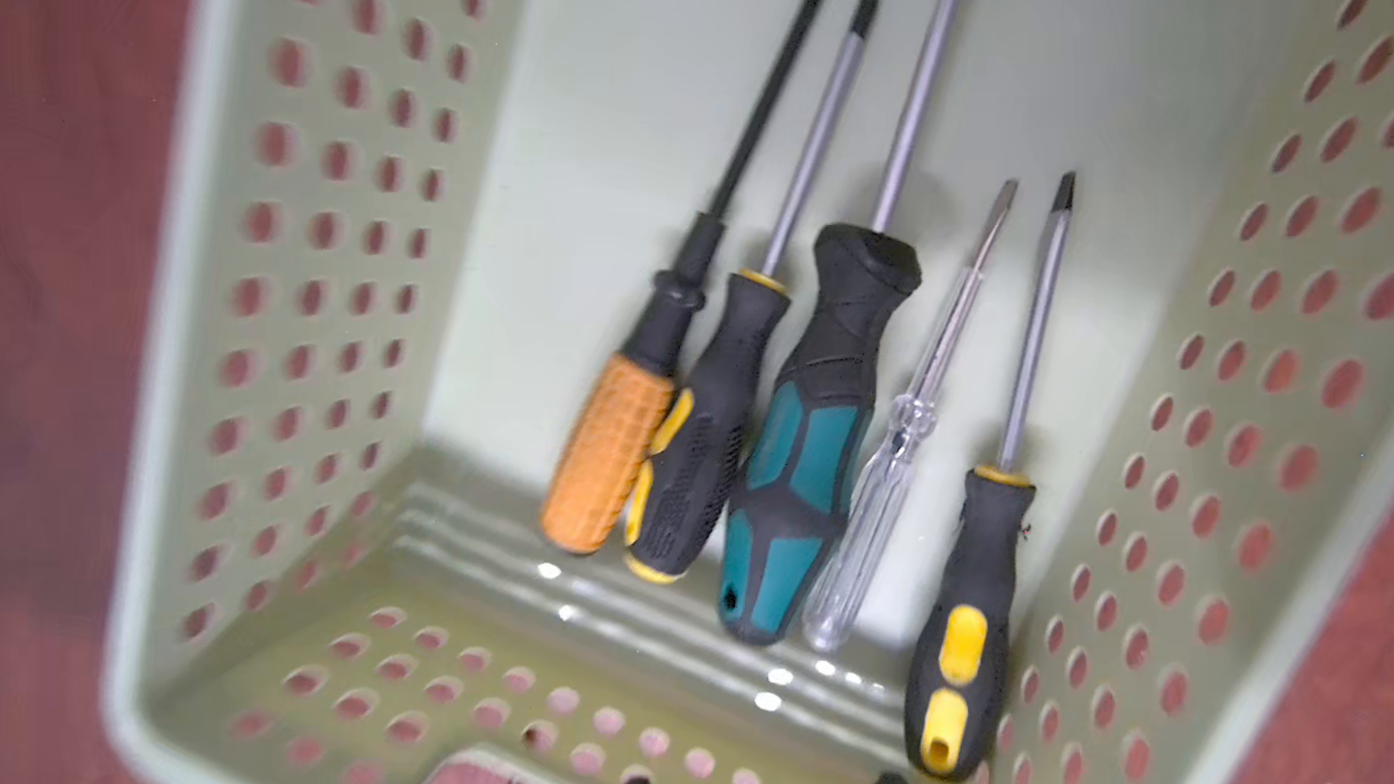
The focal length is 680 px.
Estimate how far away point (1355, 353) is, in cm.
11.7
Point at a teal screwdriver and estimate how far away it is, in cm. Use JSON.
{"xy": [792, 490], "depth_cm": 17.6}
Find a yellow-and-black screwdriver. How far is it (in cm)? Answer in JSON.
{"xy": [691, 461], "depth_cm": 18.5}
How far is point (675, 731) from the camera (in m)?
0.208
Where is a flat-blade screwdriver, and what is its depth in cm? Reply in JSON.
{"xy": [954, 692], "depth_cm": 18.2}
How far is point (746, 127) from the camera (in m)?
0.183
